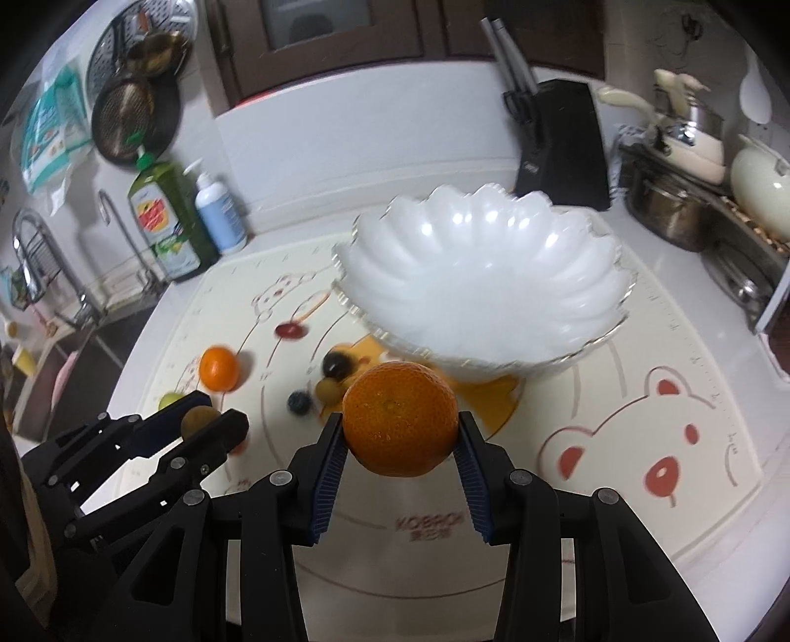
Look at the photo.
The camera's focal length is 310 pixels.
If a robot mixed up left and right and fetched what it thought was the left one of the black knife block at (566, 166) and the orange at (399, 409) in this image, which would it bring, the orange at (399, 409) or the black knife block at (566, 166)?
the black knife block
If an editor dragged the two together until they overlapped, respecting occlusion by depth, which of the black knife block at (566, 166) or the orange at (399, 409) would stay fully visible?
the orange
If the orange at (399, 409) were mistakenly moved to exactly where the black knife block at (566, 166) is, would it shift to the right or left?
right
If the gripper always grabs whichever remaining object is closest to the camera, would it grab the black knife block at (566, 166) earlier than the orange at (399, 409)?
no
